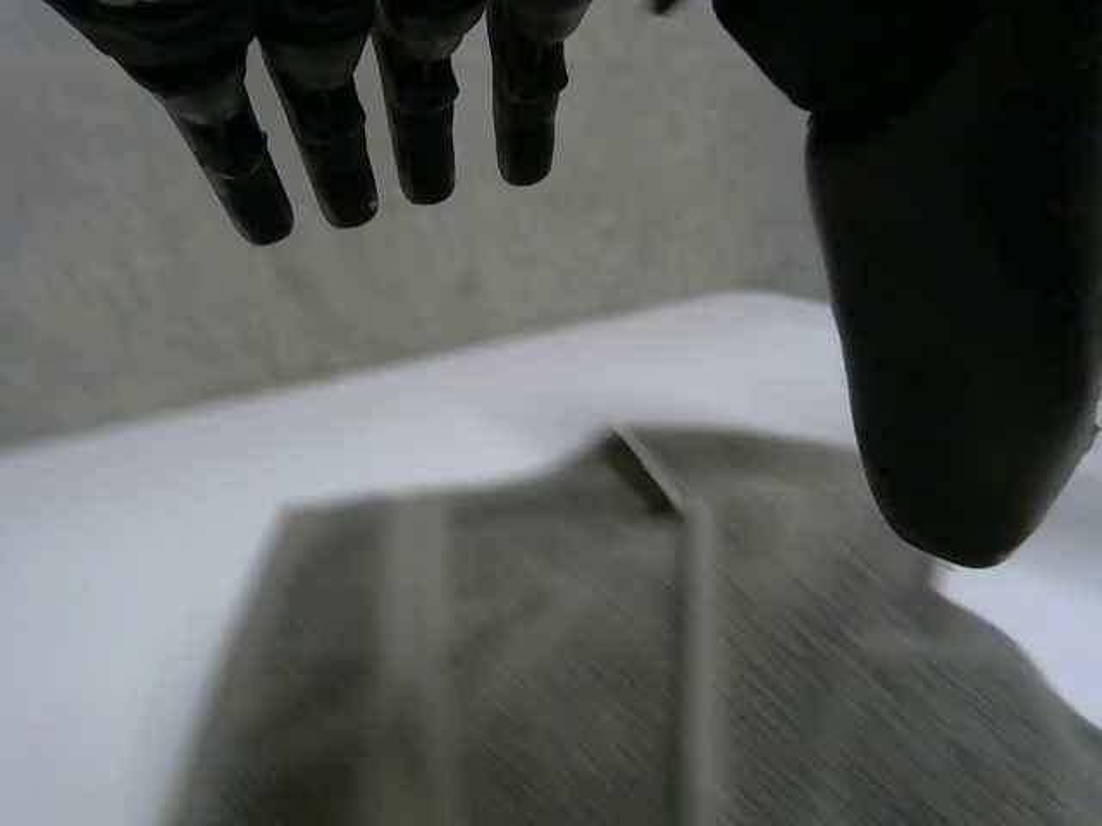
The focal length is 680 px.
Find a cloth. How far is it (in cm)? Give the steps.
Location: (513, 653)
Opposite edges: (243, 628), (992, 628)
Size in the image = 992 - 243 = 749 px
True size ~ 33.3 cm
Distance = focal length * true size / size in the image = 680 * 33.3 / 749 = 30.2 cm
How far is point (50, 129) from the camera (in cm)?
53.5
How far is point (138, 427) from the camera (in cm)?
60.8
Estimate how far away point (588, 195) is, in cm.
81.3
